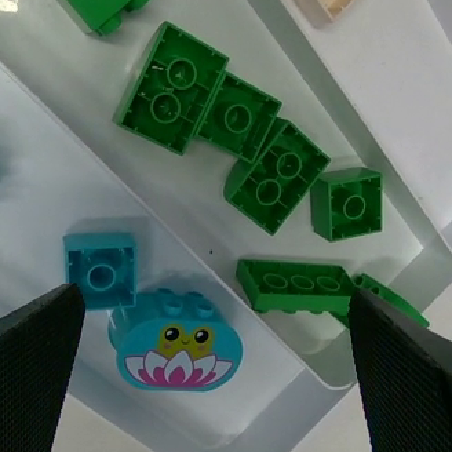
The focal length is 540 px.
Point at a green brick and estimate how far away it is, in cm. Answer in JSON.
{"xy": [164, 106], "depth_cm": 23.6}
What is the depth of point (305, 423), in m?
0.301
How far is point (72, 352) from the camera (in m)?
0.144
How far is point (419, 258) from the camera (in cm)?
32.8
